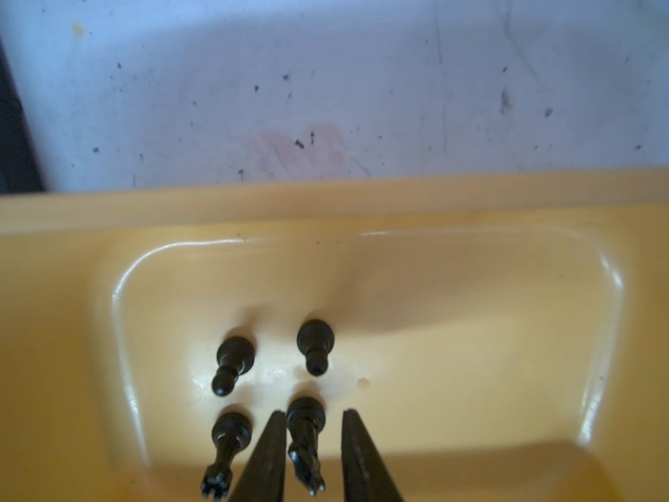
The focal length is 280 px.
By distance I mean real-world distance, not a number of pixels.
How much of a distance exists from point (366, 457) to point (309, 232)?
0.070 metres

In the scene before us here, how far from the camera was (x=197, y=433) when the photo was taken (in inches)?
4.85

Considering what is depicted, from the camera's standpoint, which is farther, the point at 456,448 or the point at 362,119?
the point at 456,448

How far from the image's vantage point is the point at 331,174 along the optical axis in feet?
0.364

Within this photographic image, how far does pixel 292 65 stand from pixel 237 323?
95mm

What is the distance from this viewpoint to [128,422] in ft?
0.382

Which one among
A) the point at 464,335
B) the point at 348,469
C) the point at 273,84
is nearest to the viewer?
the point at 348,469

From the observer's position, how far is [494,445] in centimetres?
13.9

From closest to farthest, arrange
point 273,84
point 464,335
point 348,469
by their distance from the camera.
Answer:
1. point 348,469
2. point 273,84
3. point 464,335

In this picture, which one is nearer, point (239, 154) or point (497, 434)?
point (239, 154)

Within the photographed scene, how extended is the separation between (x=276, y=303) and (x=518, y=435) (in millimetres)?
131

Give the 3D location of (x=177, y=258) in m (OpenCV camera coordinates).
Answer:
(-0.062, 0.003, 0.106)

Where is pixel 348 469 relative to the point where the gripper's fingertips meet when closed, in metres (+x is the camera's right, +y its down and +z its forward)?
(0.012, 0.000, -0.018)

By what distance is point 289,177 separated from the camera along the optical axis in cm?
11.0

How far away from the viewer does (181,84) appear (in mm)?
100

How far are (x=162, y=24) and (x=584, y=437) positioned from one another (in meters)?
0.241

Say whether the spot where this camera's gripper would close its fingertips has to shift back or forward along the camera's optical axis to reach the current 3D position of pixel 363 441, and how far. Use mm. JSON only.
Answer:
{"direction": "back", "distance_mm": 17}

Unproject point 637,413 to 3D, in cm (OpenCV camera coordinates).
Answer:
(12.6, 6.4, 12.5)

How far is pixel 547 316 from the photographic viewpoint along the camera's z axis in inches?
4.96

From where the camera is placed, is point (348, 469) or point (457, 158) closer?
point (348, 469)

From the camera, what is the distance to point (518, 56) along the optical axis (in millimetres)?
109

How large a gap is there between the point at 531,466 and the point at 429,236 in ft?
0.409

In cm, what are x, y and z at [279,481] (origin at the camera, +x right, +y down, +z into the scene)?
(-1.4, 5.5, 6.9)

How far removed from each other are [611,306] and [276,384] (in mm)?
145

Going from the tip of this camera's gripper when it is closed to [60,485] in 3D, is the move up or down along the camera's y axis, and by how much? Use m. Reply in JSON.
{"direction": "down", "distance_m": 0.024}

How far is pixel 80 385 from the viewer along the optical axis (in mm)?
99

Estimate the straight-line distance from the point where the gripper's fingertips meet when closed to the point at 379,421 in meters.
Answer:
0.053
